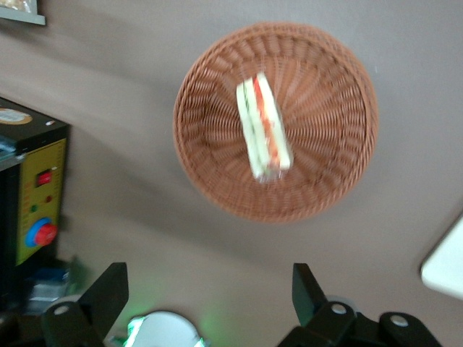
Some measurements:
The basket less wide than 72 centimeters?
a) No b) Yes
b)

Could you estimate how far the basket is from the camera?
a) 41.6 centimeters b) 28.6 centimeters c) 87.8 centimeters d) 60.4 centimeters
a)

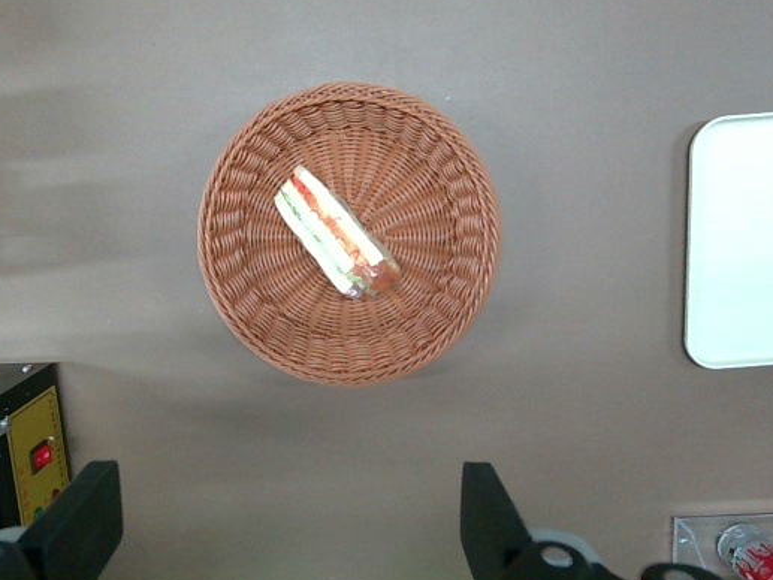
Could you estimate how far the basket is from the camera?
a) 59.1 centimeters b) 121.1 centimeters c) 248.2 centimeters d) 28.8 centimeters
a)

